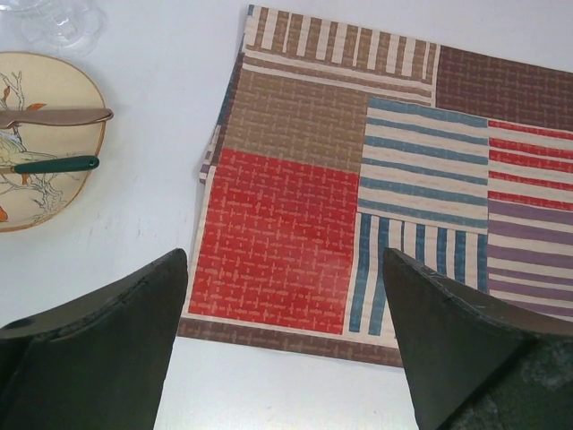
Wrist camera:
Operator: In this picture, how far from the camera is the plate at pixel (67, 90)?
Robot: 37.8 centimeters
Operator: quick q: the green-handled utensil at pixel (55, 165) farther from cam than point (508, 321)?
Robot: yes
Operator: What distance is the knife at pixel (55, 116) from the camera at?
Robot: 36.1 centimeters
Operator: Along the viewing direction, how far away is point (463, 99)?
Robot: 43.0 centimeters
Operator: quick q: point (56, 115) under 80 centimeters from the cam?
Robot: yes
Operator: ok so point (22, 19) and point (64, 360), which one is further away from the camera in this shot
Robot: point (22, 19)
